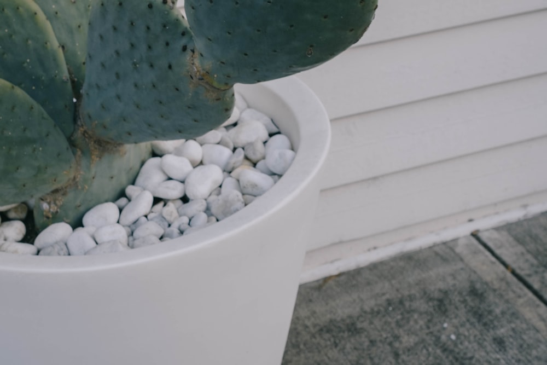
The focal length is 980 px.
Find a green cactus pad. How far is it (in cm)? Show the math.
Position in the image: (93, 184)
Opposite edges: (35, 224), (149, 143)
Span in pixels = sqrt((149 - 35)^2 + (224 - 143)^2) = 140 px
True span: about 16.2 cm
Distance = focal length * true span / span in pixels = 980 * 16.2 / 140 = 113.4 cm
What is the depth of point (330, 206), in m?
1.608
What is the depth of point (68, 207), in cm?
112.9
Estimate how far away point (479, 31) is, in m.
1.513
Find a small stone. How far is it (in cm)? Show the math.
Position in the image: (248, 133)
Opposite edges: (228, 136), (267, 130)
Span in pixels = sqrt((267 - 228)^2 + (136 - 130)^2) = 39 px
True span: about 4.9 cm
Distance = focal length * true span / span in pixels = 980 * 4.9 / 39 = 123.1 cm
